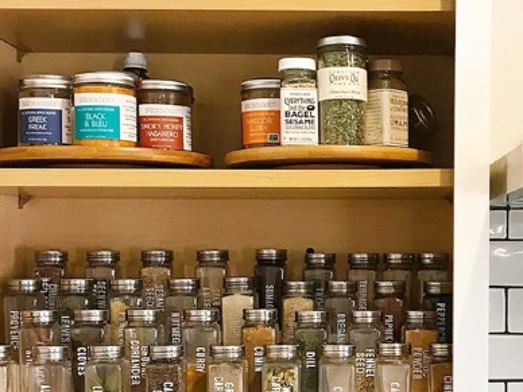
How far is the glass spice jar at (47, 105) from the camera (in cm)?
135.0
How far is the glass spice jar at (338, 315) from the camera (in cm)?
143.8
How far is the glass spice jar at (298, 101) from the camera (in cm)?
131.2
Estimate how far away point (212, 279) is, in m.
1.493
